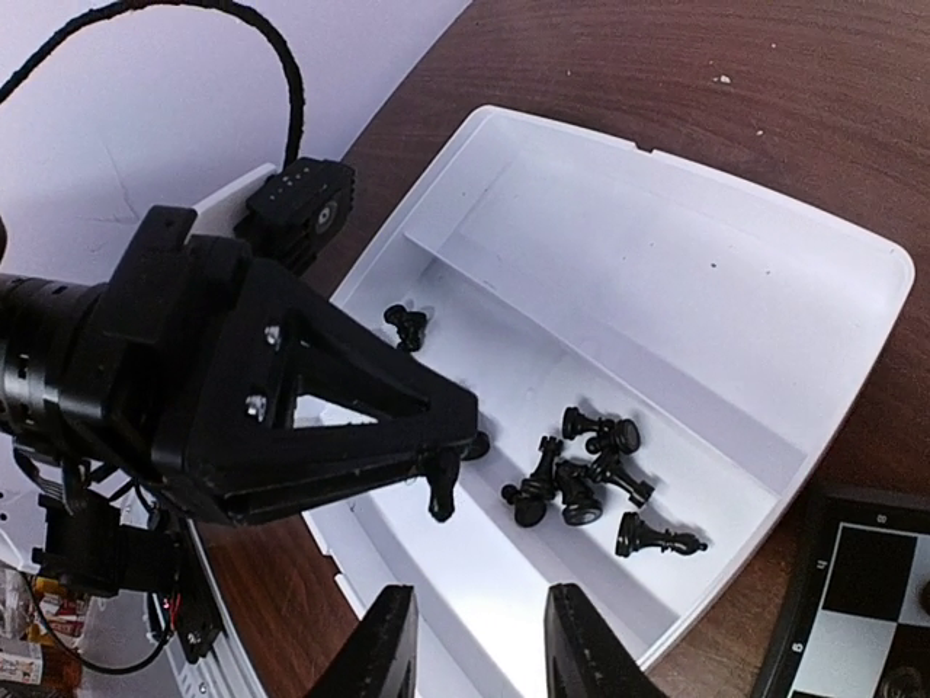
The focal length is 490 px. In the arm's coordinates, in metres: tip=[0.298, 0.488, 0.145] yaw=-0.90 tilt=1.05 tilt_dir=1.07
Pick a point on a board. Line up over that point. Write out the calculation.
Board: at (850, 639)
Spot straight below the gripper: (647, 592)
Offset right in the image ≈ 0.081 m
Offset up in the image ≈ -0.033 m
Image right, in the arm's axes = (cos(yaw), sin(yaw)) = (cos(-0.90), sin(-0.90)) = (0.622, -0.783)
Image up, in the arm's axes = (-sin(yaw), cos(yaw)) = (0.783, 0.622)
Move = offset right · image right + offset up · image up = 0.081 · (0.622, -0.783) + (-0.033) · (0.783, 0.622) = (0.025, -0.084) m
Goal = tip + move = (0.298, 0.488) + (0.025, -0.084) = (0.323, 0.404) m
Distance to move = √(0.025² + (-0.084)²) = 0.088 m
Already lined up (within 0.02 m)? 0.088 ≥ 0.02, so no
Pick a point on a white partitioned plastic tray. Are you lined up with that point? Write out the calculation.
White partitioned plastic tray: at (608, 277)
Spot straight below the gripper: (647, 592)
Offset right in the image ≈ 0.003 m
Offset up in the image ≈ 0.156 m
Image right, in the arm's axes = (cos(yaw), sin(yaw)) = (cos(-0.90), sin(-0.90)) = (0.622, -0.783)
Image up, in the arm's axes = (-sin(yaw), cos(yaw)) = (0.783, 0.622)
Move = offset right · image right + offset up · image up = 0.003 · (0.622, -0.783) + 0.156 · (0.783, 0.622) = (0.124, 0.095) m
Goal = tip + move = (0.298, 0.488) + (0.124, 0.095) = (0.422, 0.583) m
Distance to move = √(0.124² + 0.095²) = 0.156 m
Lined up (within 0.02 m)? 0.156 ≥ 0.02, so no
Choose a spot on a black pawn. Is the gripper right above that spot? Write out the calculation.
Black pawn: at (634, 537)
Spot straight below the gripper: (647, 592)
Offset right in the image ≈ 0.001 m
Offset up in the image ≈ 0.024 m
Image right, in the arm's axes = (cos(yaw), sin(yaw)) = (cos(-0.90), sin(-0.90)) = (0.622, -0.783)
Image up, in the arm's axes = (-sin(yaw), cos(yaw)) = (0.783, 0.622)
Move = offset right · image right + offset up · image up = 0.001 · (0.622, -0.783) + 0.024 · (0.783, 0.622) = (0.019, 0.014) m
Goal = tip + move = (0.298, 0.488) + (0.019, 0.014) = (0.317, 0.502) m
Distance to move = √(0.019² + 0.014²) = 0.024 m
Lined up (within 0.02 m)? 0.024 ≥ 0.02, so no
